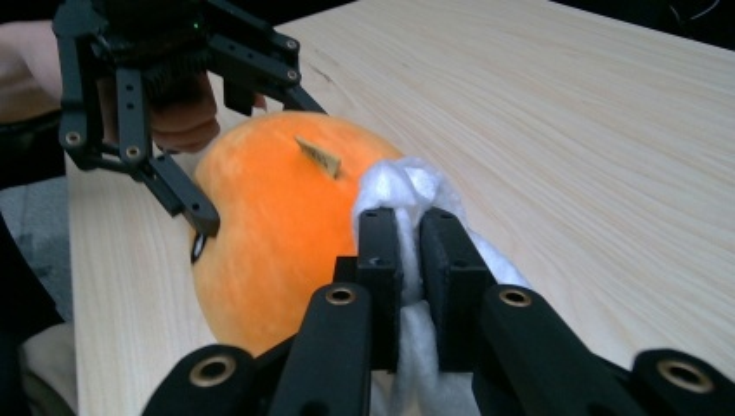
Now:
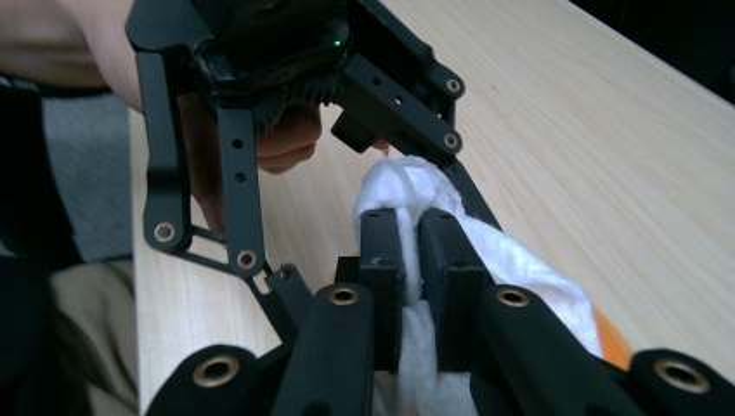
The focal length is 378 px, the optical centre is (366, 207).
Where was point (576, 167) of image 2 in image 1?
[489, 110]
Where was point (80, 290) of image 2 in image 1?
[48, 347]
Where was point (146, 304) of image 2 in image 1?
[82, 325]
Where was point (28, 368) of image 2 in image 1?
out of view
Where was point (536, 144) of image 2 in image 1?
[449, 101]
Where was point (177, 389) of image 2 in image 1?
on the gripper
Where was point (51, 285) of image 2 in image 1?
[21, 349]
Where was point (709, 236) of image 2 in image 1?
[626, 136]
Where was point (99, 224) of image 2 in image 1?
hidden
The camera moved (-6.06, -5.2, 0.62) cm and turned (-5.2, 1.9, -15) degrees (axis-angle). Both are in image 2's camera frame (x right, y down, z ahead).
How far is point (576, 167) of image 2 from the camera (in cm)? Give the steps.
Same point in image 1: (489, 110)
Lens distortion: small
Without the rotation = (489, 110) rotated by (5.2, -1.9, 15) degrees = (504, 109)
Disparity in x = 504 − 576 = -72 px
Pixels from centre = 504 − 366 = 138 px
Depth = (focal length × move right − pixels from centre × move ahead) ÷ disparity = (378 × (-6.06) − 138 × 0.62) ÷ (-72) = (-2290.68 − 85.56) ÷ (-72) = -2376.24 ÷ (-72) = 33.0 cm
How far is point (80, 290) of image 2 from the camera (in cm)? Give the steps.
Same point in image 1: (48, 347)
Lens distortion: small
Without the rotation = (48, 347) rotated by (5.2, -1.9, 15) degrees = (11, 225)
Disparity in x = 11 − 80 = -69 px
Pixels from centre = 11 − 366 = -355 px
Depth = (focal length × move right − pixels from centre × move ahead) ÷ disparity = (378 × (-6.06) − (-355) × 0.62) ÷ (-69) = (-2290.68 − (-220.1)) ÷ (-69) = -2070.58 ÷ (-69) = 30.0 cm
